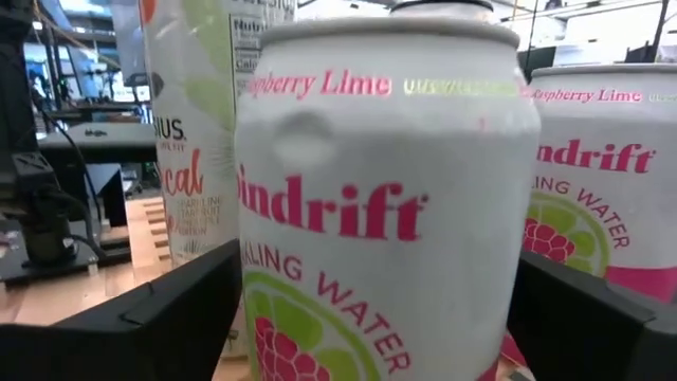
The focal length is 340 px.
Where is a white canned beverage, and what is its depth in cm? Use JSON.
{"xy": [388, 123], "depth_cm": 5.3}
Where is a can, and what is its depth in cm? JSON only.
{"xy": [600, 228], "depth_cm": 11.2}
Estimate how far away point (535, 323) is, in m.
0.08
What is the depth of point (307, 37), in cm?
6.0
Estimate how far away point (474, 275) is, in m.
0.07
